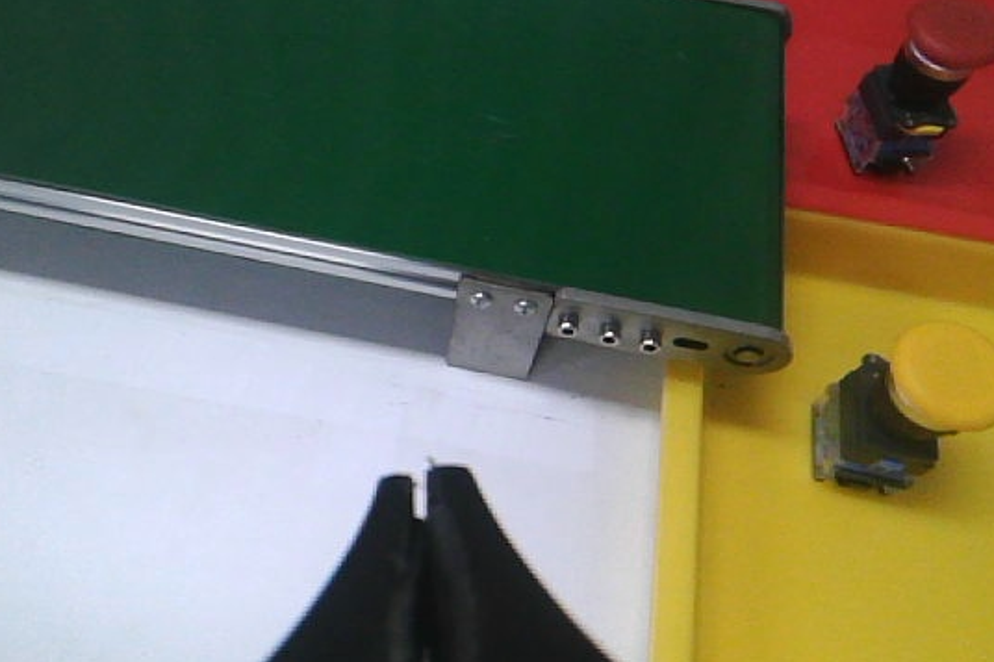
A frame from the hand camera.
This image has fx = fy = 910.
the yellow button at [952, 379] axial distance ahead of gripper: 6.6 inches
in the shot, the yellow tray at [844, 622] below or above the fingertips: below
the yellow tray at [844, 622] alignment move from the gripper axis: right by 5.8 inches, down by 6.0 inches
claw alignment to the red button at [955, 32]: right by 8.3 inches, up by 1.6 inches
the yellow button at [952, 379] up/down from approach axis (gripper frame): down by 2.3 inches
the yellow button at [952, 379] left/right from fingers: right by 6.5 inches
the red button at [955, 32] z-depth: 14.5 inches
